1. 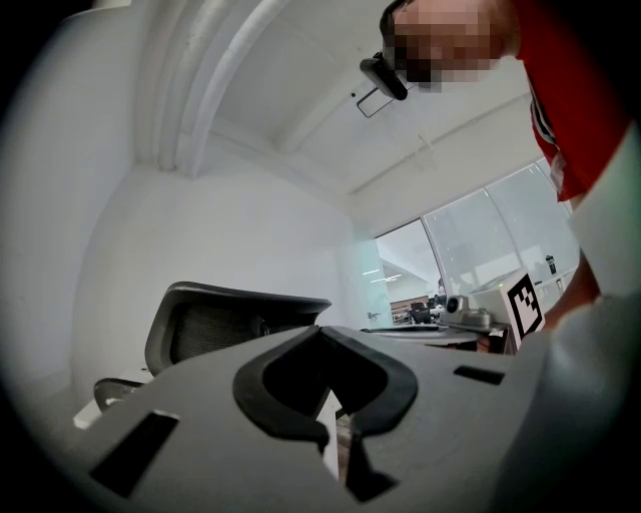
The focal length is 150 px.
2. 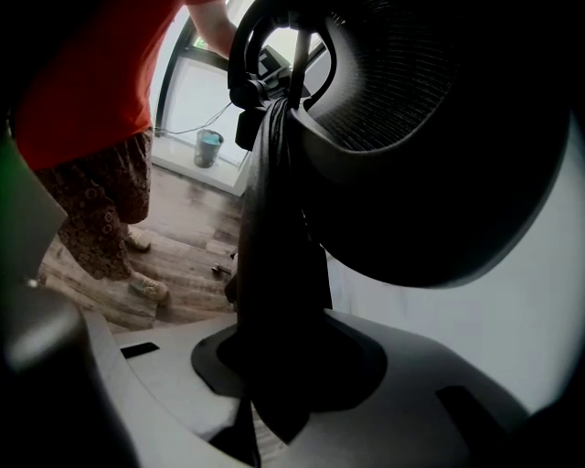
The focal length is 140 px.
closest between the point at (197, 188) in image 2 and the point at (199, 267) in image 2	the point at (199, 267) in image 2
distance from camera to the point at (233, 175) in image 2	1.22 metres
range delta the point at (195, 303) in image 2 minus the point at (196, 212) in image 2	-0.26 metres
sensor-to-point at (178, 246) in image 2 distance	0.77 metres
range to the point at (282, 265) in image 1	1.43 metres
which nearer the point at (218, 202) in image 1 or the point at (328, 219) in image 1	the point at (218, 202) in image 1
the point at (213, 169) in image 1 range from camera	1.16 metres
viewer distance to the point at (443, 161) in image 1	1.87 metres
